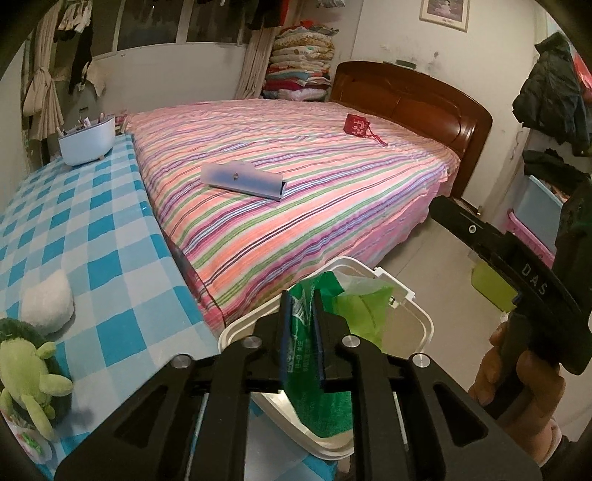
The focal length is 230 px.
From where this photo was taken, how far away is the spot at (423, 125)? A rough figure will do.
1.55 m

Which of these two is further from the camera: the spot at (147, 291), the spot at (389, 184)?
the spot at (389, 184)

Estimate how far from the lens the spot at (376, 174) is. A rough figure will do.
0.59 m

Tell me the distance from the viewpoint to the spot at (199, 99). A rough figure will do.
2.09 m

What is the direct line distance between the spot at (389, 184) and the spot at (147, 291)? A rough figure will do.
0.61 m

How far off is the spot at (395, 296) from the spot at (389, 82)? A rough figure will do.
2.21 m

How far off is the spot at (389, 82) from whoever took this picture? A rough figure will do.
1.62 m

